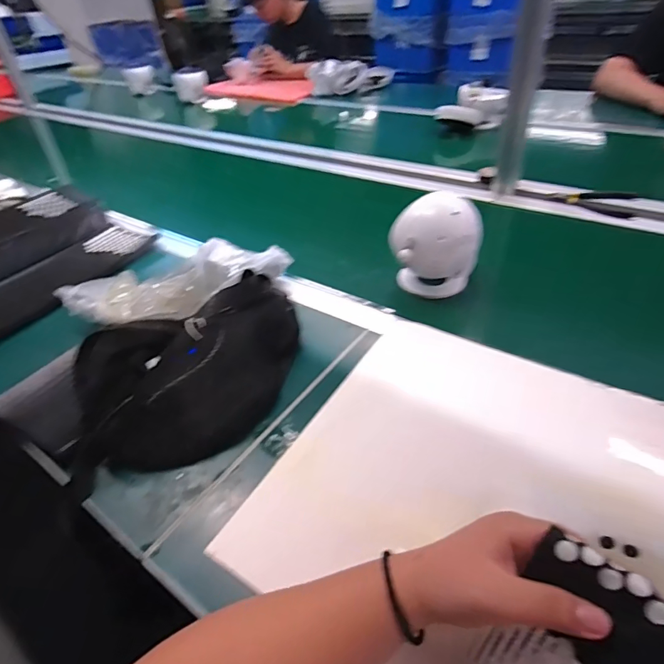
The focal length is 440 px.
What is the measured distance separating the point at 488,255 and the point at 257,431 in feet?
2.426

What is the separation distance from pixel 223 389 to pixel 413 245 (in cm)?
30.2

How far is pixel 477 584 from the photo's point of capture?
0.250 m

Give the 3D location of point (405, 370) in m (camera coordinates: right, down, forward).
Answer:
(0.088, 0.046, 0.524)

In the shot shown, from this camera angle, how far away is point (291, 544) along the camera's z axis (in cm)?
37.1

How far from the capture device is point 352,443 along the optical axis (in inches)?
17.32

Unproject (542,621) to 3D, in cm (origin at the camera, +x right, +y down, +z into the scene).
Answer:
(10.8, 14.8, 22.5)

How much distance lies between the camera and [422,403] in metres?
0.483

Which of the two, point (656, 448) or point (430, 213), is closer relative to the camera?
point (656, 448)

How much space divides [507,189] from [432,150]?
483mm

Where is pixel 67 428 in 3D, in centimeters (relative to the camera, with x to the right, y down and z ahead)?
(-27.0, 9.8, 44.9)

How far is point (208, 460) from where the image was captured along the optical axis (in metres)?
0.439

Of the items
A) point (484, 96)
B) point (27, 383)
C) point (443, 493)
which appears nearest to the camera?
point (443, 493)

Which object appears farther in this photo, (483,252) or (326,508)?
(483,252)

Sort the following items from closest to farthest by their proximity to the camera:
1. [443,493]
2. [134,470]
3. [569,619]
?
[569,619]
[443,493]
[134,470]

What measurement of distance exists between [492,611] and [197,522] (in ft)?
0.823

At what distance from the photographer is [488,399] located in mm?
488

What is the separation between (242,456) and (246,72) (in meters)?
1.999

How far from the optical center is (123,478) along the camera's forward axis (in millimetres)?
433

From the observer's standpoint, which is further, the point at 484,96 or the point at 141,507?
the point at 484,96

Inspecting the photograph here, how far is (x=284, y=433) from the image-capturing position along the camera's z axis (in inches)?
17.73

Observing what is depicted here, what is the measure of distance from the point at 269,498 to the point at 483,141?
3.743 feet

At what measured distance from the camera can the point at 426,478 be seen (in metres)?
0.403
